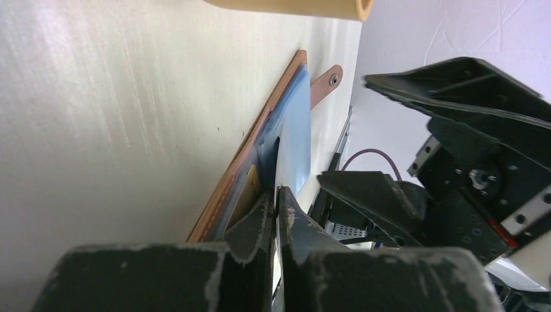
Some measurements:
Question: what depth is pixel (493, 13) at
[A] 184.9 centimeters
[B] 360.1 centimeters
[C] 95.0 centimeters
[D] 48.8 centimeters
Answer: D

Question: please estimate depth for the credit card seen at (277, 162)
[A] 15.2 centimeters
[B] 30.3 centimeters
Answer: A

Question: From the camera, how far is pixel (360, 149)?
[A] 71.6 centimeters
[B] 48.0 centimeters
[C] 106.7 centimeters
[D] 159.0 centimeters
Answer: A

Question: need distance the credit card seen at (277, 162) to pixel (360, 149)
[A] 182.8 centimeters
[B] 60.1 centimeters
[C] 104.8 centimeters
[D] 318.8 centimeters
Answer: B

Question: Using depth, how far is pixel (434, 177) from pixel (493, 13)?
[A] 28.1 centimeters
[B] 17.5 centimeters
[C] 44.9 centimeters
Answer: C

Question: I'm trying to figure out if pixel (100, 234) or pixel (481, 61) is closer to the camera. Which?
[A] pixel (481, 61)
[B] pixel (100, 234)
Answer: B

